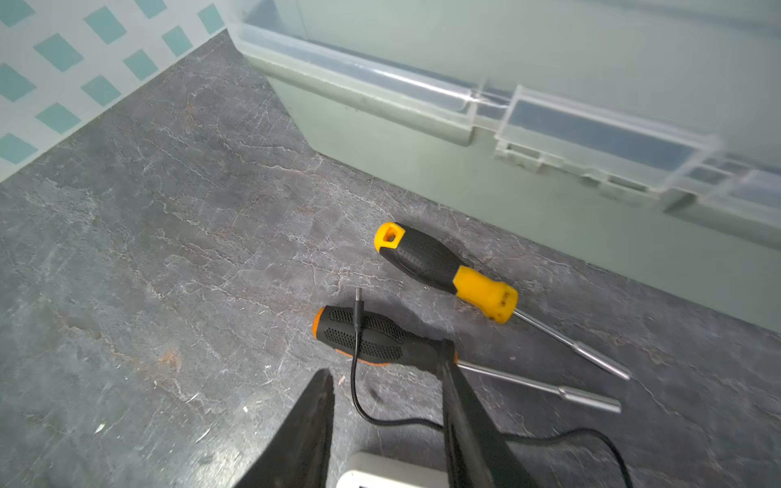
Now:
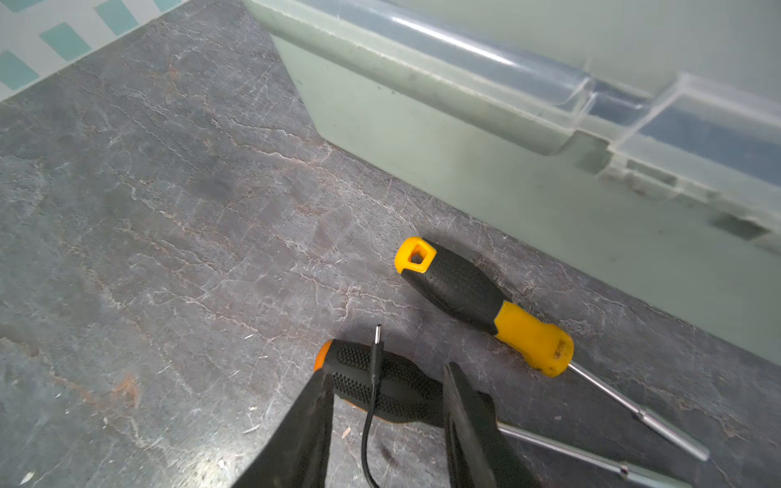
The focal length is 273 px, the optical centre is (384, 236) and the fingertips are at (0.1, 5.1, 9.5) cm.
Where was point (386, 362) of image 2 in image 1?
[366, 316]
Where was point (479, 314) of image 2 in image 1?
[440, 277]
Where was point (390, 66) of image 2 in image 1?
[348, 93]
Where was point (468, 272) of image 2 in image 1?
[430, 244]
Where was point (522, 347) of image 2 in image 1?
[477, 301]
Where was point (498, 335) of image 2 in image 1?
[458, 294]
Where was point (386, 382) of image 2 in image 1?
[367, 331]
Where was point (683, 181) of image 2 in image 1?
[544, 154]
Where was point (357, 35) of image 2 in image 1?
[323, 74]
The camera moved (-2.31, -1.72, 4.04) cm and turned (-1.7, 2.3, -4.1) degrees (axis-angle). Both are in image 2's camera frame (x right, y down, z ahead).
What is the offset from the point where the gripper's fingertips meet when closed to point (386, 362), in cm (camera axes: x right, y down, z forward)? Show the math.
In image 1: (366, 316)
Lens distortion: small
Corrected for the turn = (366, 316) rotated by (1.7, -2.3, 4.1) degrees = (350, 306)
Shift in y = 306 − 362 = -56 px
Pixels from centre = 306 − 236 = 70 px
Depth = (focal length × move down − pixels from centre × move ahead) / shift = (273 × (-1.72) − 70 × 4.04) / (-56) = (-469.56 − 282.8) / (-56) = -752.36 / (-56) = 13.4 cm
Right of the camera ≈ 0.1 cm
Down from the camera ≈ 5.8 cm
Offset = (right, down, depth) − fingertips = (0.1, 5.8, 13.4) − (0.1, 5.1, 9.5) = (0.0, 0.7, 3.9) cm
Would closing now pinch that exact spot? no
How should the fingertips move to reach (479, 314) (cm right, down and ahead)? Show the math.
In image 1: (440, 277)
Lens distortion: small
Corrected for the turn = (440, 277) rotated by (1.7, -2.3, 4.1) degrees = (426, 272)
Shift in x = 426 − 479 = -53 px
Pixels from centre = 426 − 384 = 42 px
Depth = (focal length × move right − pixels from centre × move ahead) / shift = (273 × (-2.31) − 42 × 4.04) / (-53) = (-630.63 − 169.68) / (-53) = -800.31 / (-53) = 15.1 cm
Right of the camera ≈ 5.3 cm
Down from the camera ≈ 4.0 cm
Offset = (right, down, depth) − fingertips = (5.3, 4.0, 15.1) − (0.1, 5.1, 9.5) = (5.2, -1.1, 5.6) cm
Would closing now pinch that exact spot? no
